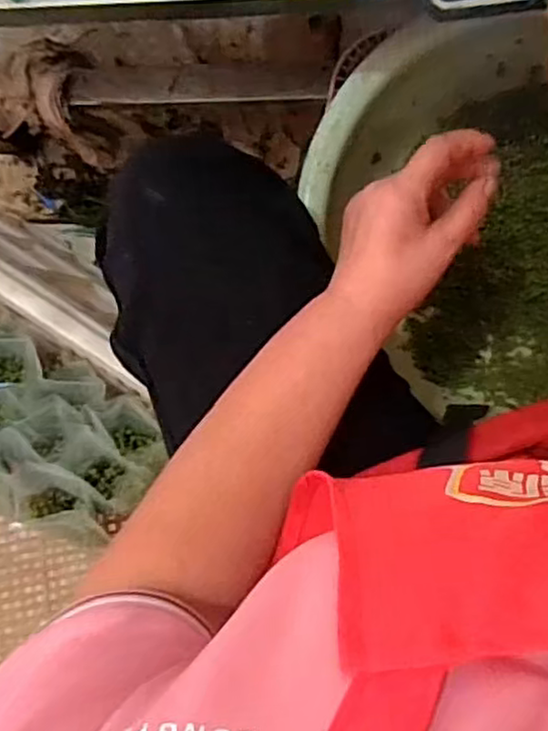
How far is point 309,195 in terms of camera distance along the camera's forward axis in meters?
0.565

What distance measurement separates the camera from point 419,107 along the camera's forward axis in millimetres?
607

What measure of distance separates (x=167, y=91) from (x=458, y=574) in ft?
2.001

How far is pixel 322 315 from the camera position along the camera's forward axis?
0.399m

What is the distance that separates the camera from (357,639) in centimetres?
22.2

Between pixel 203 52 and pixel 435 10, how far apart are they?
571 mm

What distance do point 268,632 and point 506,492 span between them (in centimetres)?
13.1

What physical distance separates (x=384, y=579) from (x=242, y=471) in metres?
0.137

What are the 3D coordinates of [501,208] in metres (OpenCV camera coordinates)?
(0.211, -0.146, 0.615)

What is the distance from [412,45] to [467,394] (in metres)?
0.316

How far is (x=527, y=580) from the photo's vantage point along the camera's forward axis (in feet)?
0.752

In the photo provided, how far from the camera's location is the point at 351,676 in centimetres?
21.1

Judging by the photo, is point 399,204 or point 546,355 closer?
point 399,204

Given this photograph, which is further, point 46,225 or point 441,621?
point 46,225

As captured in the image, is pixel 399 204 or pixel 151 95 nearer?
pixel 399 204

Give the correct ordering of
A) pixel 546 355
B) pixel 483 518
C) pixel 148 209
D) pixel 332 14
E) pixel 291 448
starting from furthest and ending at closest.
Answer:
pixel 332 14
pixel 546 355
pixel 148 209
pixel 291 448
pixel 483 518

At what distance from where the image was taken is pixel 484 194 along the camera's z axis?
0.401m

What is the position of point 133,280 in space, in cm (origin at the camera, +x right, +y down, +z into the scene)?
(-8.8, -5.5, 44.7)

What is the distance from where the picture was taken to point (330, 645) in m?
0.222

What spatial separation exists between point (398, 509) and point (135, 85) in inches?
22.94

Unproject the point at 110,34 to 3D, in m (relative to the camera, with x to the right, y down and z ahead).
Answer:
(-0.214, -0.442, 0.926)

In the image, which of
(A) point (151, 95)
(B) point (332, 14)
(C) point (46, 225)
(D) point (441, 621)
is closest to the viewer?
(D) point (441, 621)

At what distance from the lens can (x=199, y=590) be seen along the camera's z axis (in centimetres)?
34.6
